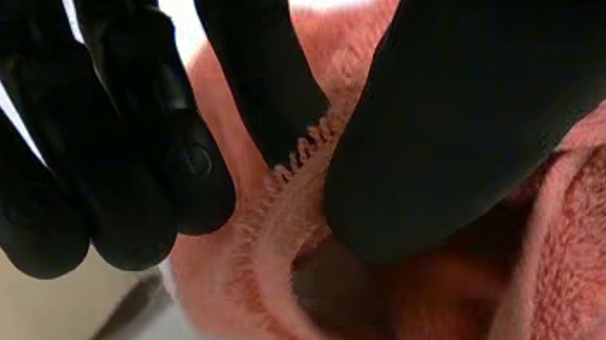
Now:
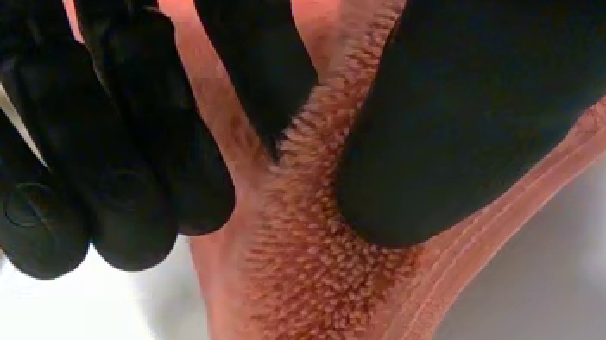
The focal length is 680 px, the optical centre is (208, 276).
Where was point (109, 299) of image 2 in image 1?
out of view
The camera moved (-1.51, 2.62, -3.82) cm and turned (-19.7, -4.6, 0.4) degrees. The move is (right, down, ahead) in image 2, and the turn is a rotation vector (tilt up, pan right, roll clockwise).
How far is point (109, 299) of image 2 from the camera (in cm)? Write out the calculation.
In image 1: out of view, so can't triangulate
Depth ≈ 24.9 cm
